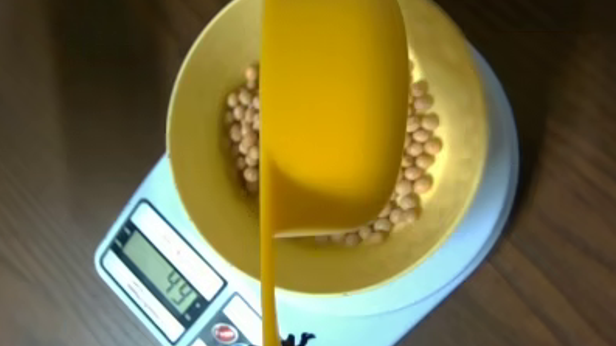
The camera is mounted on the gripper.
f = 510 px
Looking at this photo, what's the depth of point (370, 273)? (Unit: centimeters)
18.9 centimeters
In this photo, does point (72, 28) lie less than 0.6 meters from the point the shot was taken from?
Yes
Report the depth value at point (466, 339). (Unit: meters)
0.252 meters
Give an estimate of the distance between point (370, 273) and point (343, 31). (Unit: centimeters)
10.7 centimeters
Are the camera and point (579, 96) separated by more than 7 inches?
Yes
